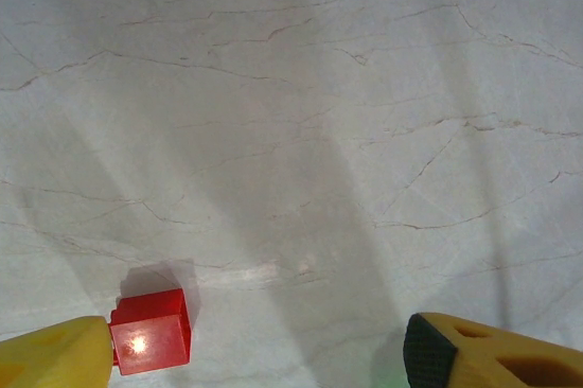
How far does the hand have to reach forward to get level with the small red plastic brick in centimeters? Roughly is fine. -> For the fingertips to be even with the small red plastic brick, the arm must advance 10 cm.
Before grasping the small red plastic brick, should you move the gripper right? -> No.
